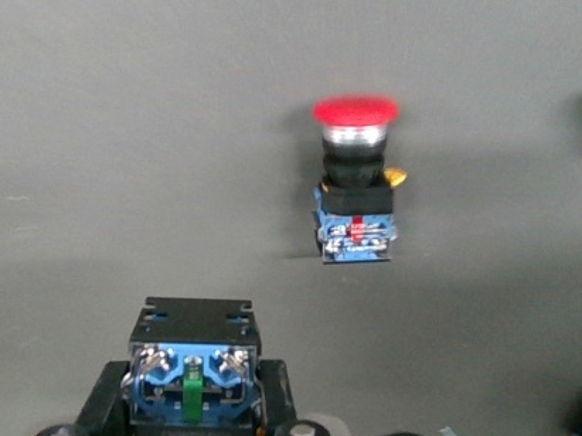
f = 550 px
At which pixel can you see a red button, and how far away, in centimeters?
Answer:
(x=196, y=394), 14 cm
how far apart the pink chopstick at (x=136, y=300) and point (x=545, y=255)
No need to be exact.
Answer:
No pink chopstick in view, so I can't say.
